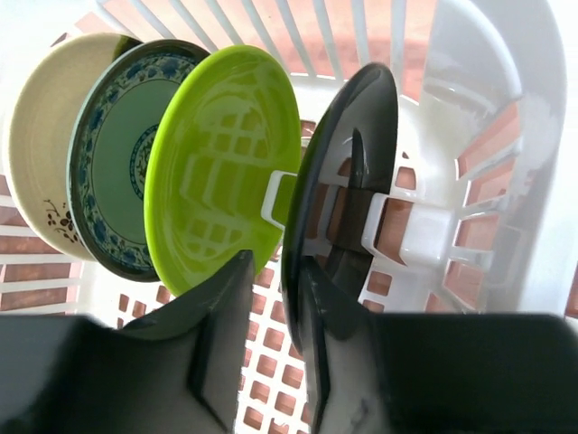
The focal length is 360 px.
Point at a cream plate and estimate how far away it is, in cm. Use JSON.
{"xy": [41, 154], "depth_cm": 19.6}
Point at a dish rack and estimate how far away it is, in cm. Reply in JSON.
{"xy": [506, 90], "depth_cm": 13.6}
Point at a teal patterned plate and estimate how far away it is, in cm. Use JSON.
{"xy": [113, 162], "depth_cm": 19.5}
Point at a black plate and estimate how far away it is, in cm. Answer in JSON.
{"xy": [348, 154], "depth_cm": 19.9}
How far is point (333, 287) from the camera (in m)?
0.10
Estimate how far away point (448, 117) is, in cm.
21.1
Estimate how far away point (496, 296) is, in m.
0.12
